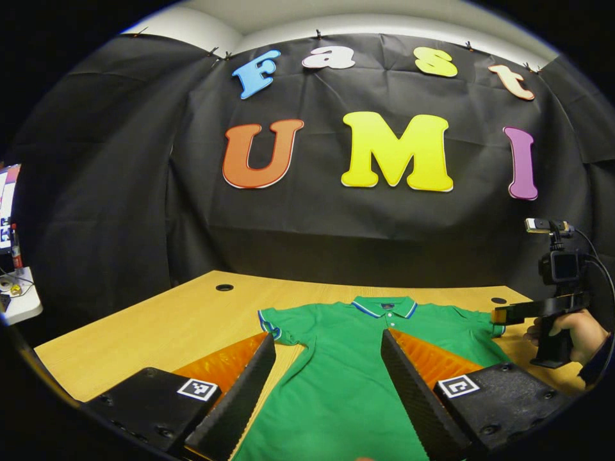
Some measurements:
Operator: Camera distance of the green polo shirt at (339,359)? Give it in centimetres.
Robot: Around 24.8 centimetres.
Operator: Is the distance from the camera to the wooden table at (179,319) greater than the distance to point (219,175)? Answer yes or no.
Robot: No.
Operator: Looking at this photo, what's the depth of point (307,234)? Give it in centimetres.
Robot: Around 60.6 centimetres.
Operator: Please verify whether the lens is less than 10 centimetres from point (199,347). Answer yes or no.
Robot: No.
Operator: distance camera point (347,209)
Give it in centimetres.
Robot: Around 57.5 centimetres.
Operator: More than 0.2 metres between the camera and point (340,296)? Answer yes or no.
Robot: Yes.
